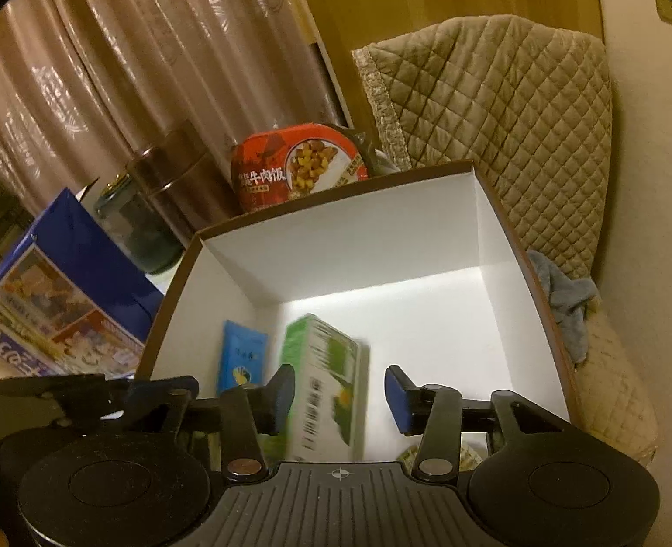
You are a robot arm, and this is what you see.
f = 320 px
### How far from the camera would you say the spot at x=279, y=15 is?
The camera is 36.4 in from the spot at x=279, y=15.

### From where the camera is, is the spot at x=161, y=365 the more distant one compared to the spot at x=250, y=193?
No

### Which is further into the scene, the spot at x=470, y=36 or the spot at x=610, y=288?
Looks like the spot at x=610, y=288.

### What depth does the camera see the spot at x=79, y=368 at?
It's about 12.8 in away.

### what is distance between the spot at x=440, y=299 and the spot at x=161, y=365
Approximately 9.4 in.

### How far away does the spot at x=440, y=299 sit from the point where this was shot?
I'd say 11.2 in.

